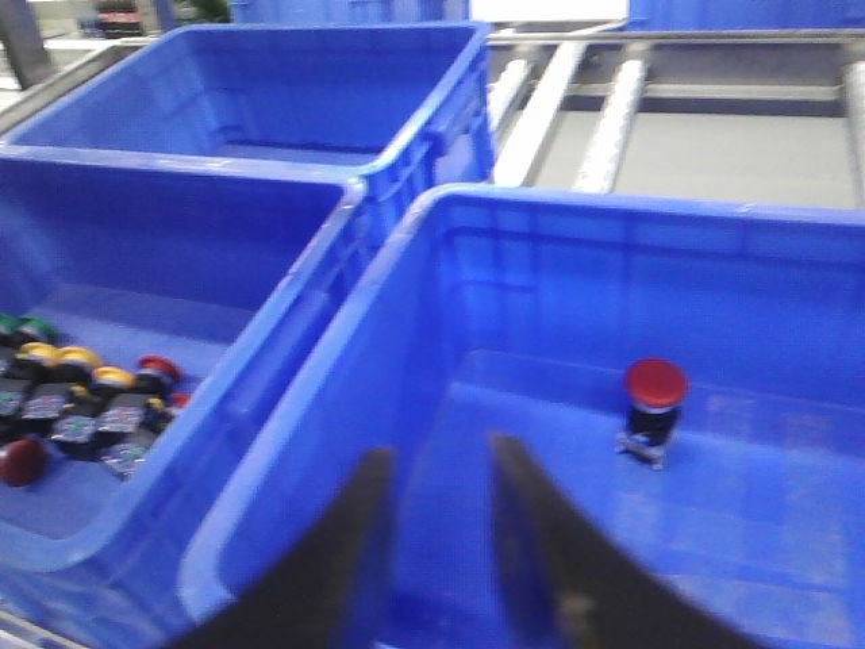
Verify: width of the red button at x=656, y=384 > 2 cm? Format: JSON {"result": true}
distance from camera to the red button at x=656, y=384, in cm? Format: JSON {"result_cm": 42.9}
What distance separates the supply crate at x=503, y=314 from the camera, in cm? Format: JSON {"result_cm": 53.4}
